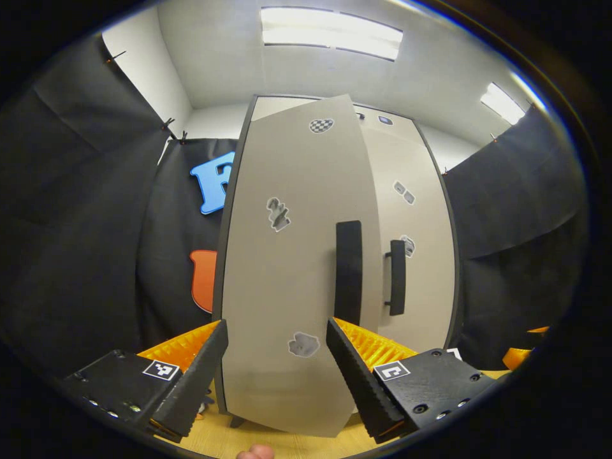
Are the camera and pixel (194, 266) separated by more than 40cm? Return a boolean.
true
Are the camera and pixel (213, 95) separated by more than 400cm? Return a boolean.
false
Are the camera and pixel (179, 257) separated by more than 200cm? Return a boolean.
false
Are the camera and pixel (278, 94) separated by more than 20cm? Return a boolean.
true
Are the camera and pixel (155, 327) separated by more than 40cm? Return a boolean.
true
